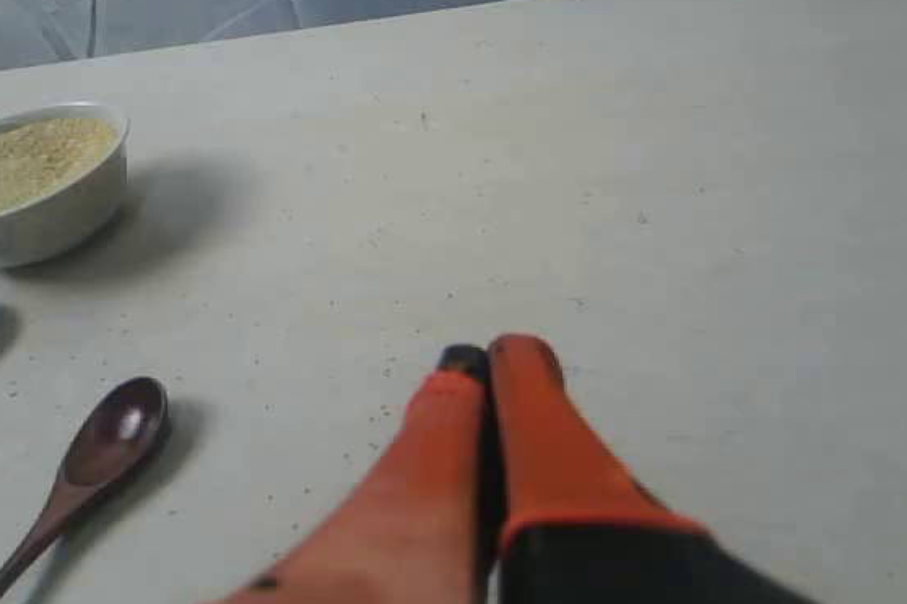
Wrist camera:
Before approaching the spoon near 86,460, the arm must first move 6.3 inches left and 5.7 inches down.
In the pointing direction, the distance still to close between the jaws and the spoon near 86,460 is 6.7 inches.
The approach depth from the fingertips to the bowl near 47,182 is about 13.1 inches.
